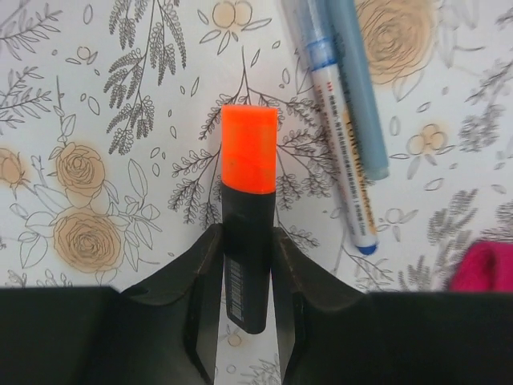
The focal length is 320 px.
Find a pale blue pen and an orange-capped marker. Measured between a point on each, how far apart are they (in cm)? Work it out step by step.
Pale blue pen: pixel (358, 92), depth ~ 13.5 cm
Orange-capped marker: pixel (250, 126), depth ~ 12.2 cm
Gap in the image plane ~ 5.0 cm
Depth gap = 13.5 - 12.2 = 1.3 cm
Straight-line distance = sqrt(gap in the image plane**2 + depth gap**2) = sqrt(5.0**2 + 1.3**2) = 5.2 cm
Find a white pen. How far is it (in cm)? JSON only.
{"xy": [309, 26], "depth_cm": 13.1}
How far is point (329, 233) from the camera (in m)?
0.165
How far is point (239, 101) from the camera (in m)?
0.147
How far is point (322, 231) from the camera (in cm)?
16.5
